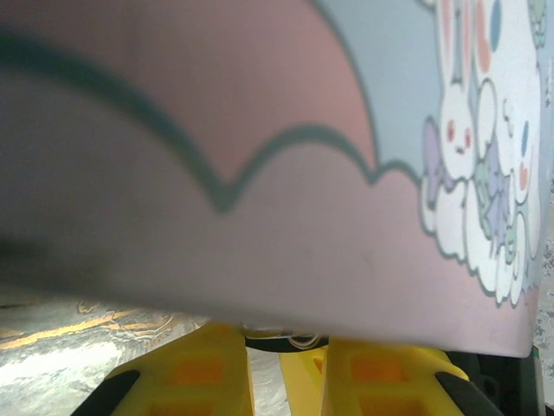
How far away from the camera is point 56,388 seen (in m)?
0.097

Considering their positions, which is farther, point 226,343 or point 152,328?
point 152,328

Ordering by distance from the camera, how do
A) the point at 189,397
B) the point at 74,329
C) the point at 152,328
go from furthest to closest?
the point at 152,328 > the point at 74,329 > the point at 189,397

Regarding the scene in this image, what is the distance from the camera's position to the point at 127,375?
2.43 inches

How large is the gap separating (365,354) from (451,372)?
0.053 feet

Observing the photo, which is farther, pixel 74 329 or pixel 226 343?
pixel 74 329

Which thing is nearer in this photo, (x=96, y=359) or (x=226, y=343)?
(x=226, y=343)

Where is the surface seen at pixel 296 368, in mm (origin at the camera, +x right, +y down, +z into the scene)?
(6, 59, 125)

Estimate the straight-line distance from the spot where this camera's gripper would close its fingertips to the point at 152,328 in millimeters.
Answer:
53

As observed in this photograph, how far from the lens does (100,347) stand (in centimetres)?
10.4

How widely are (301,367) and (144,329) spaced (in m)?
0.057

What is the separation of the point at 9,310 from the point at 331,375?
0.264 feet

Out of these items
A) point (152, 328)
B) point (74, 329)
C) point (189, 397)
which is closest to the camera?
point (189, 397)

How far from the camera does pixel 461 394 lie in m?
0.056

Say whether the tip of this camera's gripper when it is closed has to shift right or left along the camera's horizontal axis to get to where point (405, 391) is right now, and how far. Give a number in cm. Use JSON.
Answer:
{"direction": "right", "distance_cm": 2.1}

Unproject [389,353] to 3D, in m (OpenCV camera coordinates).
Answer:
(0.023, 0.030, 0.071)

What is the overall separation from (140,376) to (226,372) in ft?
0.051

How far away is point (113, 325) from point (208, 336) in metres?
0.047

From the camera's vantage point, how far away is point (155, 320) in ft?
0.388

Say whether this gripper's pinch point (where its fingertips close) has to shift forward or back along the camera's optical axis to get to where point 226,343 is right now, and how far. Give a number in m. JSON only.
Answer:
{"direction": "back", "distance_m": 0.019}

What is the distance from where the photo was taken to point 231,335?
0.078 meters

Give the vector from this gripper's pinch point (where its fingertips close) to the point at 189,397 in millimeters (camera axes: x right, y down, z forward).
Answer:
(-17, -3, -35)

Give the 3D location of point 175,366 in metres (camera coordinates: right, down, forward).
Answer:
(-0.022, 0.033, 0.071)

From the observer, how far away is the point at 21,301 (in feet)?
0.282

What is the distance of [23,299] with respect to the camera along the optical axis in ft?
0.284

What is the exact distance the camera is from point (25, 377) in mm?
90
